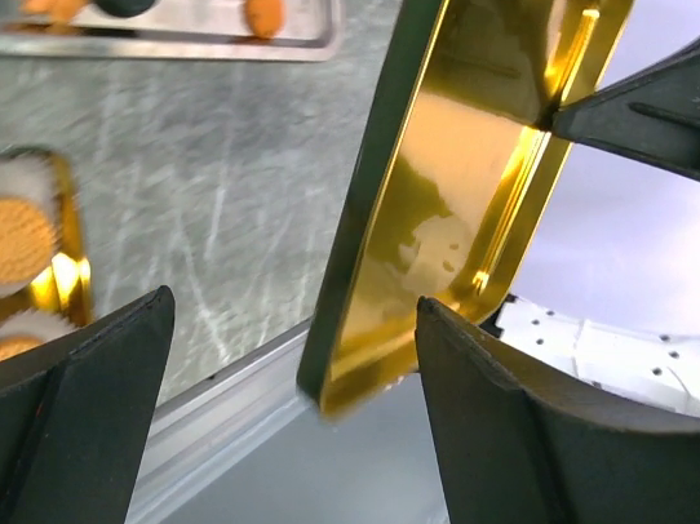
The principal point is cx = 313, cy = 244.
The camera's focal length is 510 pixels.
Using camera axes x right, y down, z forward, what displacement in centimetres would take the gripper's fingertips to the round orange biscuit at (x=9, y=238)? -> [-16.5, -2.1, 13.2]
